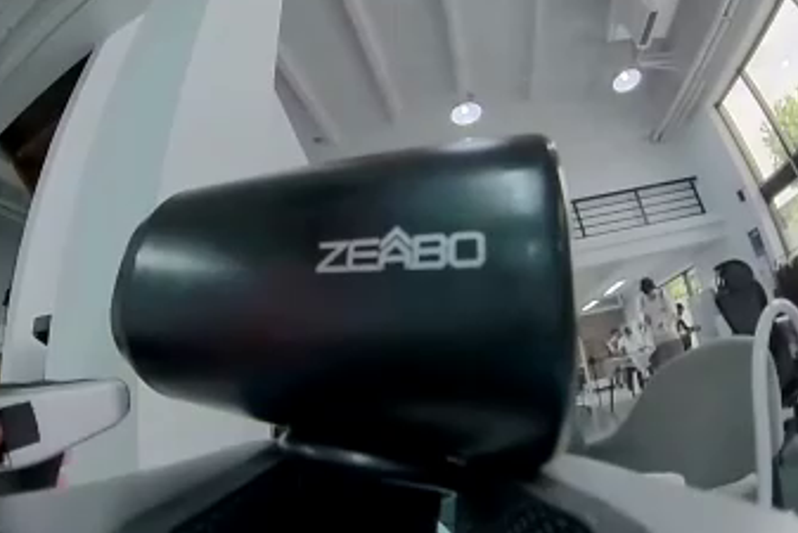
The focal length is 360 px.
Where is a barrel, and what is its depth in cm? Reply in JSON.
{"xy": [356, 302], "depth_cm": 7.8}
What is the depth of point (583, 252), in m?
5.223
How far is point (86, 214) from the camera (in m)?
0.400
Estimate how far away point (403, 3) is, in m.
4.155
